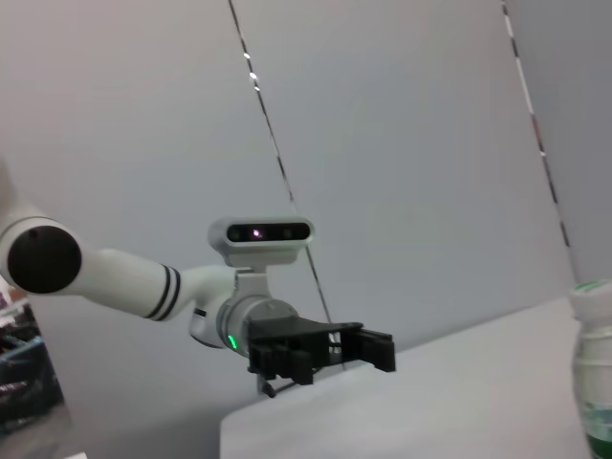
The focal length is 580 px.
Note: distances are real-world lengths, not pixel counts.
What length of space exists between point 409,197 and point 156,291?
0.446m

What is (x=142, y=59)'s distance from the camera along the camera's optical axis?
81.8 centimetres

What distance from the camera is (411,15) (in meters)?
0.859

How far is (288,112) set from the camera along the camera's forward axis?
849mm

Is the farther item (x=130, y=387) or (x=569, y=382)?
(x=130, y=387)

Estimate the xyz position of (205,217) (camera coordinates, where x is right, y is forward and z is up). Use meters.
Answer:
(-0.156, 0.843, 0.019)

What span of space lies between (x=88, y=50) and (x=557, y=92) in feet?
2.144

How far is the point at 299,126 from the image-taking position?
853mm

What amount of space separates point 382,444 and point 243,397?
0.289m

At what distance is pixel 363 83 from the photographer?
2.820 ft

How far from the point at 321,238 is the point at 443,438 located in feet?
1.170

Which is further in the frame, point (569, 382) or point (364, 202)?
point (364, 202)

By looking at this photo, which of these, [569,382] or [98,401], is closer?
[569,382]

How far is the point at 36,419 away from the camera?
8.013 ft

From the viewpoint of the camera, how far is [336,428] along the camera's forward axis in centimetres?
70.2

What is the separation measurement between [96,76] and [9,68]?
11.4cm

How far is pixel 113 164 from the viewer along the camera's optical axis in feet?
2.696

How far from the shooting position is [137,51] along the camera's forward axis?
2.679 ft

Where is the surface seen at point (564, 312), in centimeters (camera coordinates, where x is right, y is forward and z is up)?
(37.2, 86.1, -12.0)

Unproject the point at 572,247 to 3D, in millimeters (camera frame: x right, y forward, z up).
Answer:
(402, 904, -25)

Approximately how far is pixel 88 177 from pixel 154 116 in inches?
4.96
